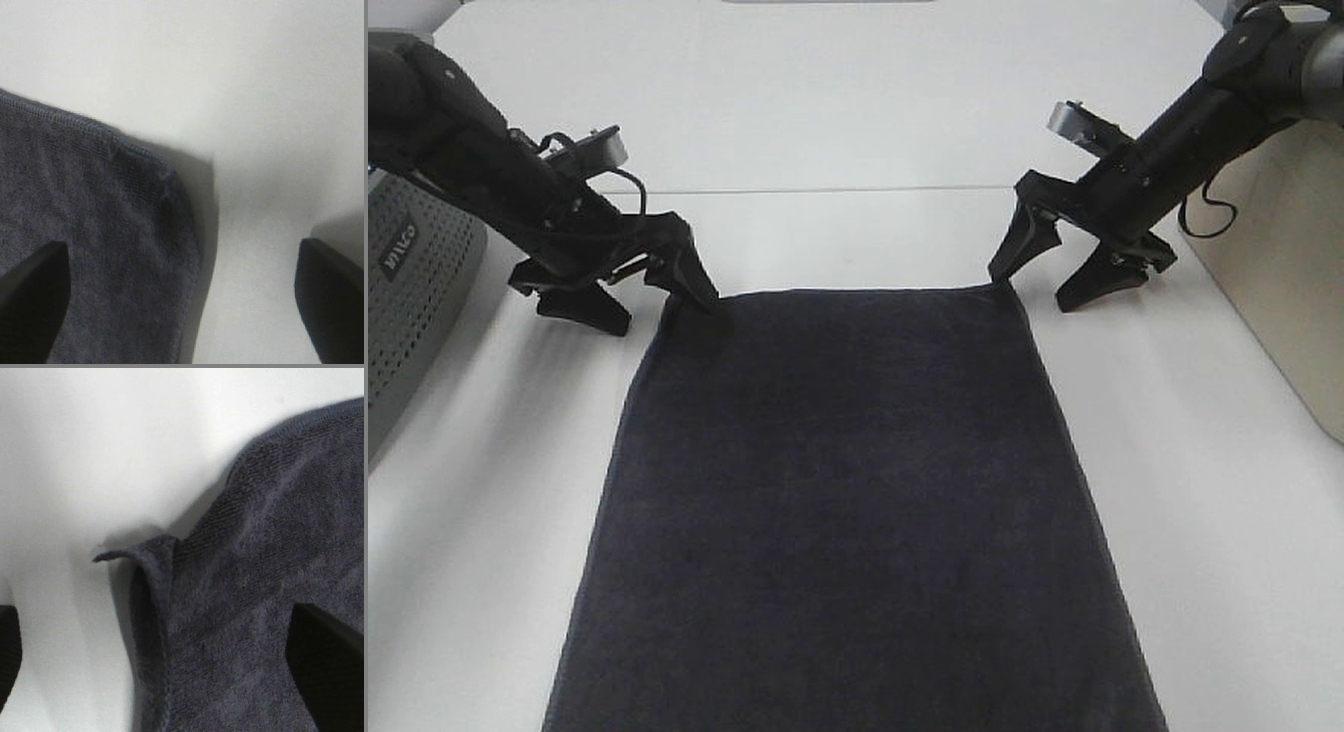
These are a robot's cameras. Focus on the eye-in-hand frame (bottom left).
What's the distance to the towel @ column 156, row 565 from the camera position? Roughly is fine. Spell it out. Thirteen centimetres
